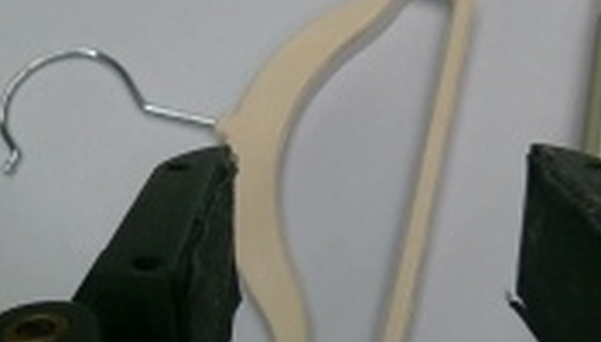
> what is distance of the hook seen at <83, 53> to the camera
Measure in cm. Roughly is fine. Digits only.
27
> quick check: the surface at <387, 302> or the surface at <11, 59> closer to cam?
surface at <387, 302>
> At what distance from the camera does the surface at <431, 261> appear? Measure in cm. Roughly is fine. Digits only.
24
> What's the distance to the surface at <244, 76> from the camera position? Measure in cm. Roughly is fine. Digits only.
27
